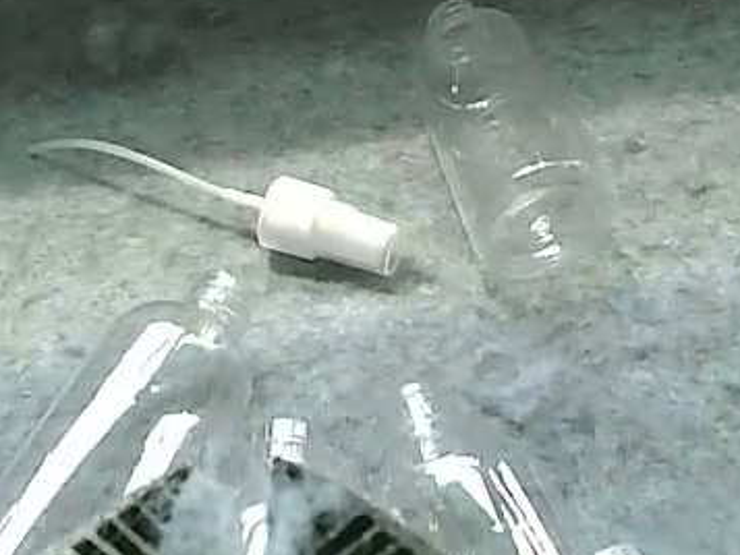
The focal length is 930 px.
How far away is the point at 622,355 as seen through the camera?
0.870ft

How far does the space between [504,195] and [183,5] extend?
0.591ft

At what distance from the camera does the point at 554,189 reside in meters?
0.314

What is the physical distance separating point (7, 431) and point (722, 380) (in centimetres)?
19.5

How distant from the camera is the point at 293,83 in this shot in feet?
1.190

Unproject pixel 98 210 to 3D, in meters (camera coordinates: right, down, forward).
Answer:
(-0.093, -0.023, 0.316)

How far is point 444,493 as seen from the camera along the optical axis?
0.228 m

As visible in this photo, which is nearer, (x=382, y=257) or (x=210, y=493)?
(x=210, y=493)

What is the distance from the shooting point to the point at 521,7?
0.393 metres

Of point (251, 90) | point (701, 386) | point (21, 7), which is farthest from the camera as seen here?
point (21, 7)

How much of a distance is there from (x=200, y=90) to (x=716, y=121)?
0.185 metres

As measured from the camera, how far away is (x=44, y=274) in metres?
0.295

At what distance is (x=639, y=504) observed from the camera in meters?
0.233

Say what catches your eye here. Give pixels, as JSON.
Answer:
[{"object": "bare bottle", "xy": [274, 446]}]

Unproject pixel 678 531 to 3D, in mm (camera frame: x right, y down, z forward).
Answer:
(72, 60, 228)

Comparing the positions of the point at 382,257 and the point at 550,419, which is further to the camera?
the point at 382,257

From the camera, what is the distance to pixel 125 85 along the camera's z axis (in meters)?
0.366

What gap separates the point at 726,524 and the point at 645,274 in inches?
3.25
